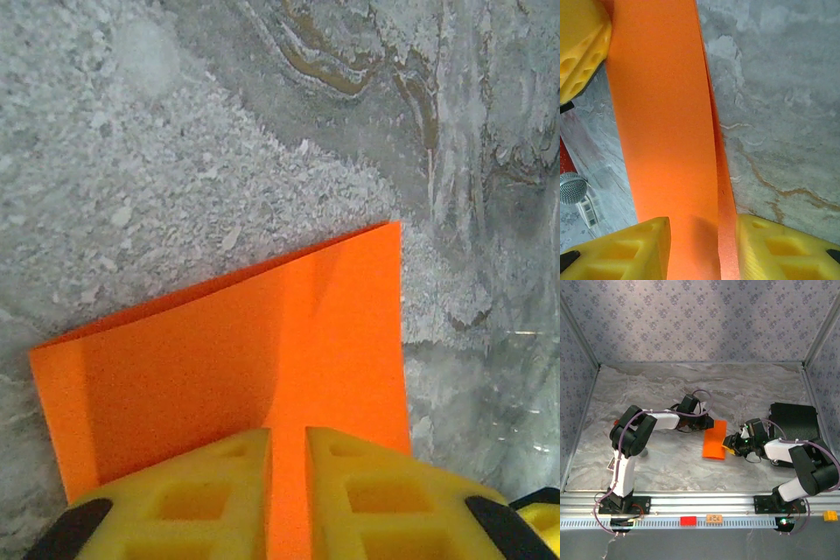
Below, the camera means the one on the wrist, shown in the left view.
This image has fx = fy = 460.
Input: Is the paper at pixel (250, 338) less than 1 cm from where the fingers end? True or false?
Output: False
